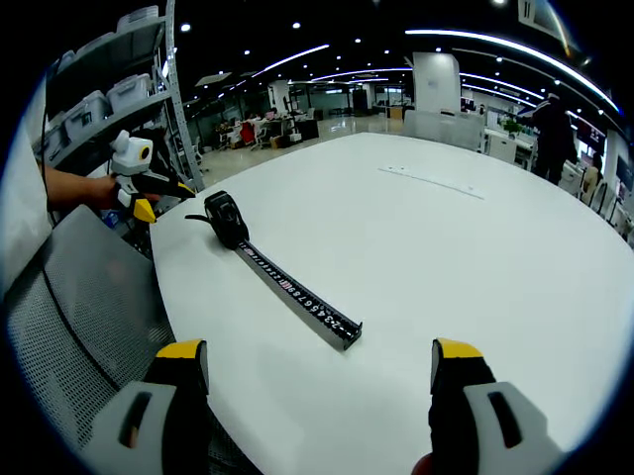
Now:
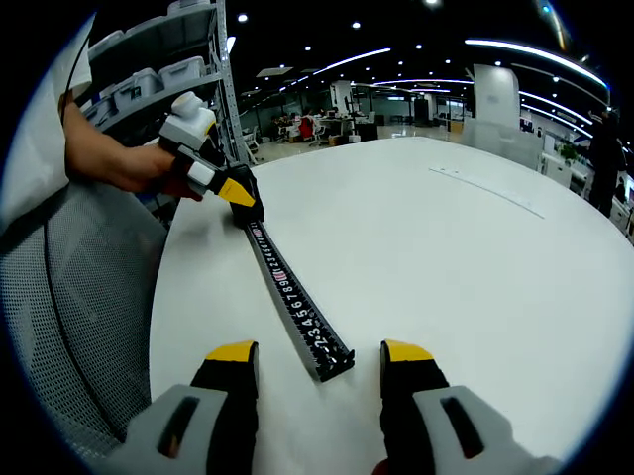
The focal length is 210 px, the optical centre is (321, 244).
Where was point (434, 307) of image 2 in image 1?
[401, 282]
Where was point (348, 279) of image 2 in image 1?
[335, 274]
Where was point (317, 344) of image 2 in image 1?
[334, 326]
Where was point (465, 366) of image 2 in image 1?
[433, 317]
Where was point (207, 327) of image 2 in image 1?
[236, 336]
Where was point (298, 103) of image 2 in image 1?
[237, 107]
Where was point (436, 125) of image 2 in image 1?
[375, 113]
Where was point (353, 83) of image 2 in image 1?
[290, 82]
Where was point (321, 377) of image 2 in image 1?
[344, 347]
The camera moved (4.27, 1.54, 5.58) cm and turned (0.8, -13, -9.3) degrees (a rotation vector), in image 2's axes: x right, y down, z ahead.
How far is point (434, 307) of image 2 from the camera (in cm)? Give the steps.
In image 1: (401, 282)
Lens distortion: too large to triangulate
Estimated depth ~ 15.0 cm
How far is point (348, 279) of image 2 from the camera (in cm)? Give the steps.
In image 1: (335, 274)
Lens distortion: small
With the camera's turn undone = (335, 274) rotated by (-0.8, 13, 9.3) degrees = (379, 284)
Parallax in x = 379 - 348 = 31 px
Pixels from centre = 379 - 321 = 58 px
Depth = (focal length * move right - pixels from centre * move ahead) / parallax = (210 * 4.27 - 58 * 5.58) / 31 = (896.7 - 323.64) / 31 = 573.06 / 31 = 18.5 cm
